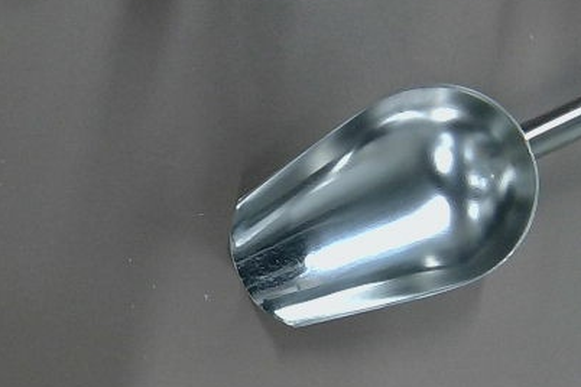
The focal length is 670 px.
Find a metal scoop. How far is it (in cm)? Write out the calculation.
Position in the image: (411, 199)
Opposite edges: (441, 85), (493, 269)
Size in the image = √((493 − 441)² + (269 − 85)²) = 191 px
Real size ≈ 9.1 cm
Distance from the camera = focal length × real size / size in the image = 670 × 9.1 / 191 = 31.9 cm
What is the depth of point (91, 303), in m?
0.345
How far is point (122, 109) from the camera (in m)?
0.349
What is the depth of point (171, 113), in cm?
35.0
